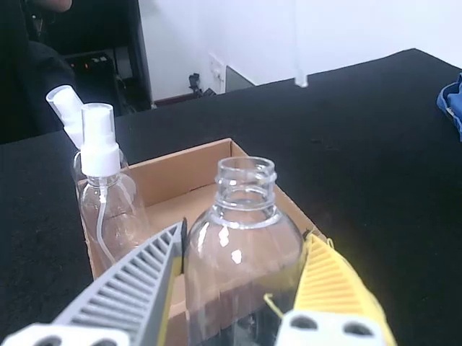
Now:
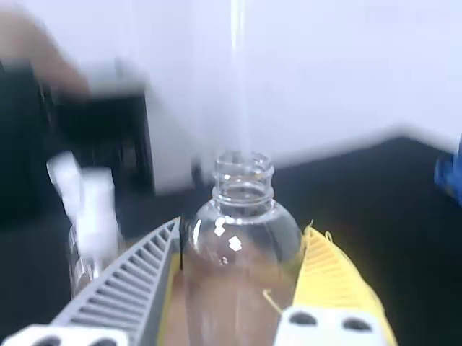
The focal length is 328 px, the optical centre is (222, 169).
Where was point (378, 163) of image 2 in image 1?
[384, 79]
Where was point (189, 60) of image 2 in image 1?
out of view
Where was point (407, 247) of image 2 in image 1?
[400, 167]
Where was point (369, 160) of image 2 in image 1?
[376, 76]
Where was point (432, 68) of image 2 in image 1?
out of view
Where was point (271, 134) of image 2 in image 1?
[274, 43]
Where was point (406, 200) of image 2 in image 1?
[406, 120]
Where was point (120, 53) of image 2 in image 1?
out of view
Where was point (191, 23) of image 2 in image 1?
out of view
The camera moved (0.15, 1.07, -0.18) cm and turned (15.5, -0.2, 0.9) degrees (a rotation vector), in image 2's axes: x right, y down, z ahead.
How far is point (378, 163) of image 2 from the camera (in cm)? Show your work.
Match in image 1: (384, 79)
Lens distortion: small
Without the rotation = (384, 79) rotated by (-15.5, 0.2, -0.9) degrees = (379, 167)
Shift in y = 167 − 163 = 4 px, too small to triangulate
Depth ≈ 68.9 cm
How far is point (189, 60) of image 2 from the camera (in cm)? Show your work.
Match in image 1: out of view, so can't triangulate
Depth ≈ 166.7 cm
